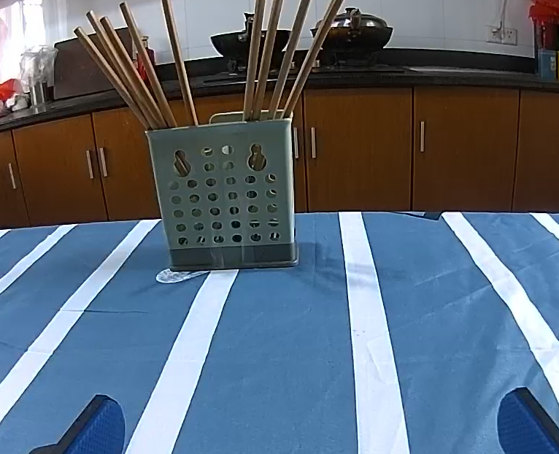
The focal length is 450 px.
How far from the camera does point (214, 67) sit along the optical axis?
1951mm

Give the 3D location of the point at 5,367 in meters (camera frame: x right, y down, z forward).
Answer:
(-0.221, 0.106, 0.299)

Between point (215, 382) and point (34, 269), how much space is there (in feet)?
1.037

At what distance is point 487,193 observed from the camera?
1.565 metres

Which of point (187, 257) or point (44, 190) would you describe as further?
point (44, 190)

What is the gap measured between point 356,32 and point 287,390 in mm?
1551

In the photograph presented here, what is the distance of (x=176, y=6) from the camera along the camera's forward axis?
188.0cm

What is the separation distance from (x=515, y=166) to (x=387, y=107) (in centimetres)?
54.3

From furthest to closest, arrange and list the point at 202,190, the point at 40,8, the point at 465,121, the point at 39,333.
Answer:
the point at 40,8 → the point at 465,121 → the point at 202,190 → the point at 39,333

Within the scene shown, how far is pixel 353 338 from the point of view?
31.7 centimetres

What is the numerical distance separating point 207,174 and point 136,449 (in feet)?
0.820

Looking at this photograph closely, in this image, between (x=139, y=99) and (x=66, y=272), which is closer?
(x=139, y=99)

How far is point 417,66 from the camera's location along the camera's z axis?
1917 mm

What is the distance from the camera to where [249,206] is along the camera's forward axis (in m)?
0.419

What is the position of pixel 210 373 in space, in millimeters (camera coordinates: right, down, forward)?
(-47, 97, 290)

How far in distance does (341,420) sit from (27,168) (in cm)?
172.1

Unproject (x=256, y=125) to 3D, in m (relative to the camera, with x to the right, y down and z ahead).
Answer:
(-0.020, -0.088, 0.385)

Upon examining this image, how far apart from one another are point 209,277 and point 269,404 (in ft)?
0.615

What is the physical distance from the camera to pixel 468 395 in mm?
245

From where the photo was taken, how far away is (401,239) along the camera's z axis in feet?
1.578

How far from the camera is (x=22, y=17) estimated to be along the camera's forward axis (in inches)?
74.25

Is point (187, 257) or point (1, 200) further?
point (1, 200)

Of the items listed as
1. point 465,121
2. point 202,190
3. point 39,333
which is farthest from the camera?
point 465,121
